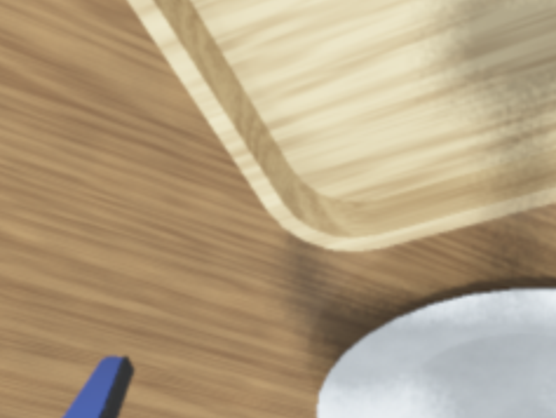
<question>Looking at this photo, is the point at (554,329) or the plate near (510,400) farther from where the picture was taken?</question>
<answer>plate near (510,400)</answer>
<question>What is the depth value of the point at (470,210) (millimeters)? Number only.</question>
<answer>216</answer>
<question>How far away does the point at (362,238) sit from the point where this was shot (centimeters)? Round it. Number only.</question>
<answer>23</answer>
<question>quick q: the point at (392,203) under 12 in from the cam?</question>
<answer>yes</answer>
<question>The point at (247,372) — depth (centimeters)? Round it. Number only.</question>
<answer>33</answer>
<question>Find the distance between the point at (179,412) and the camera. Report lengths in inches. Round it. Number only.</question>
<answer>14</answer>
